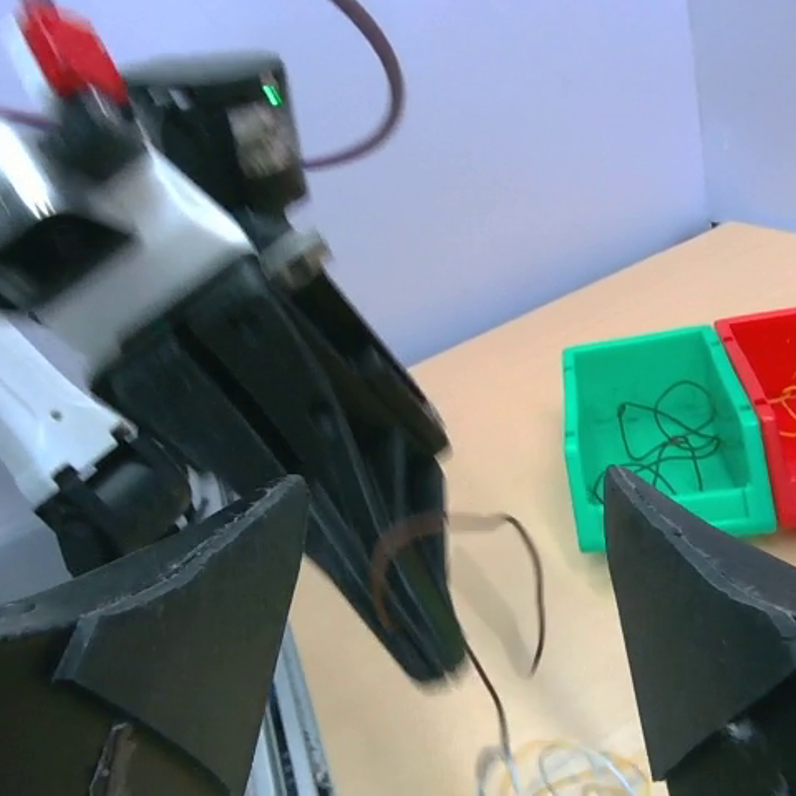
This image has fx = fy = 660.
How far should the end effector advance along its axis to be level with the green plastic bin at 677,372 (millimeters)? 275 mm.
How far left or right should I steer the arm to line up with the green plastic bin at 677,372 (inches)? Right by 6.6 in.
